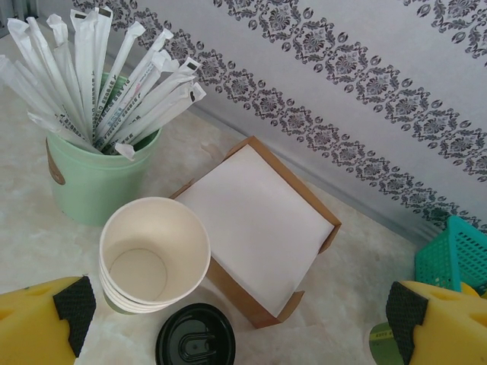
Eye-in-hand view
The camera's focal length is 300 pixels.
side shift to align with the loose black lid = 5 cm left
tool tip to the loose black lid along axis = 16 cm
